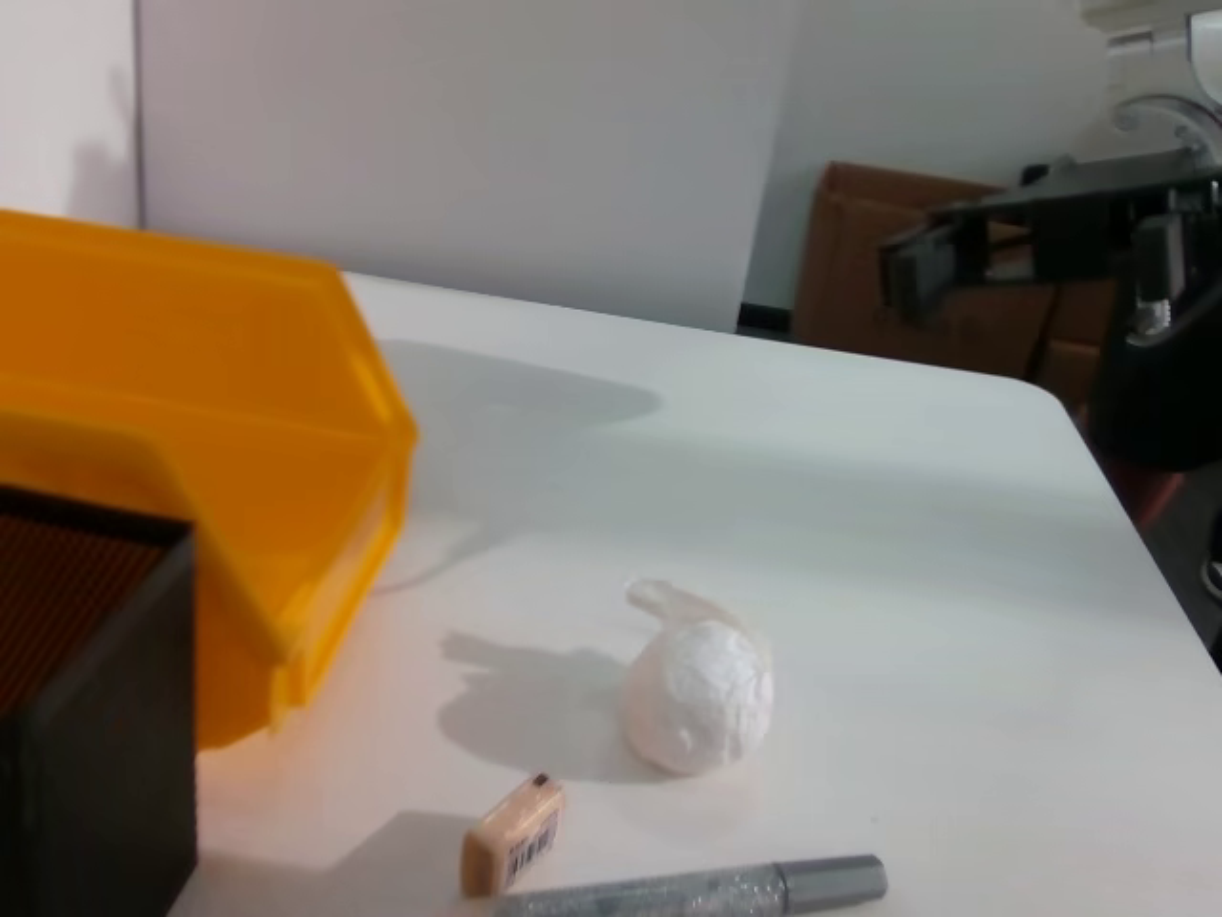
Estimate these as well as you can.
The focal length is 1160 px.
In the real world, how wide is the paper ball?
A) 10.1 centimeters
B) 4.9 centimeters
B)
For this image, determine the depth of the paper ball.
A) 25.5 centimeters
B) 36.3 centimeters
B)
